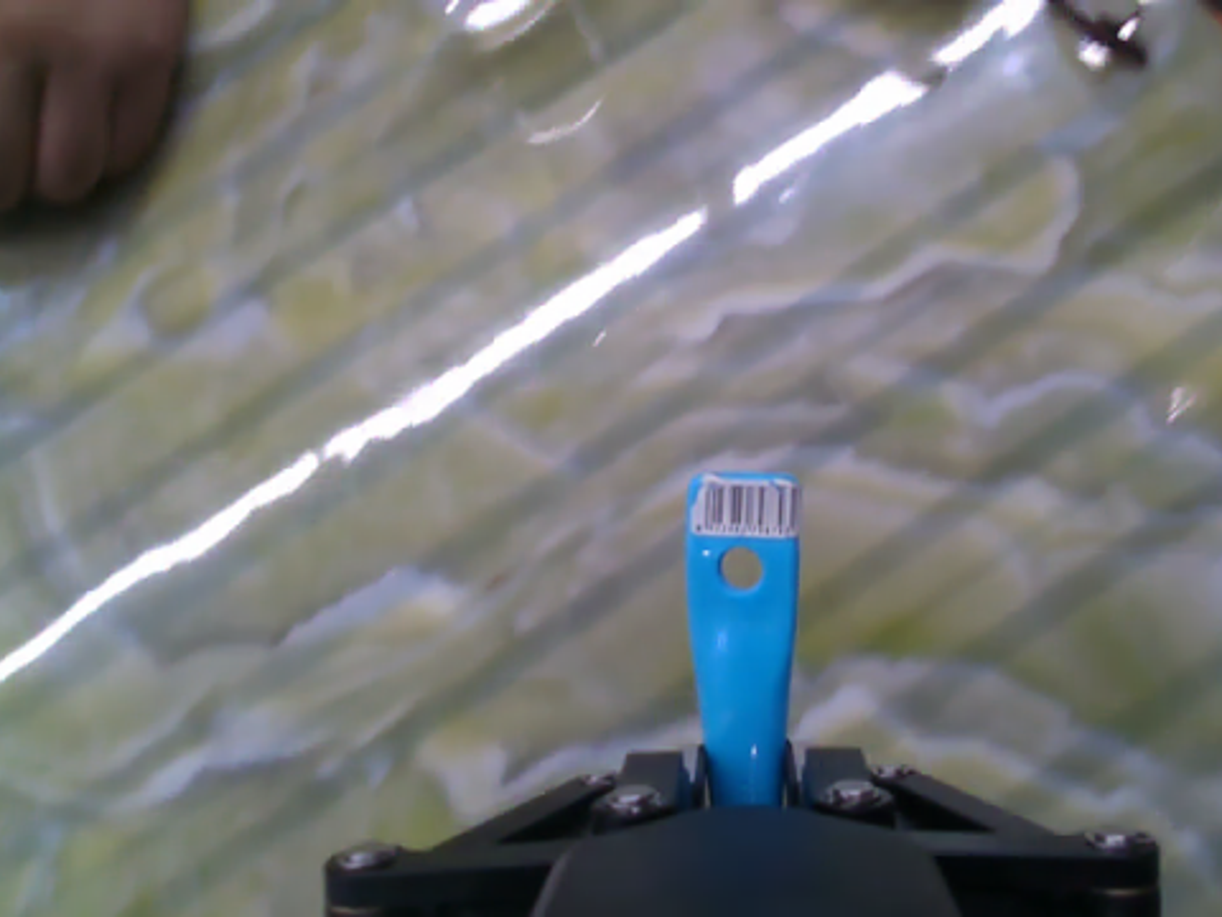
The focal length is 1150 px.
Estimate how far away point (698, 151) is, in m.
0.392
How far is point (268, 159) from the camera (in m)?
0.408
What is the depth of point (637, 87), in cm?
40.0
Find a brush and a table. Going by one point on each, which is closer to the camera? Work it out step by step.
Brush: at (739, 625), depth ≈ 15.8 cm
Table: at (1093, 510), depth ≈ 35.0 cm
Comparison: 15.8 < 35.0
Closer to the camera: brush
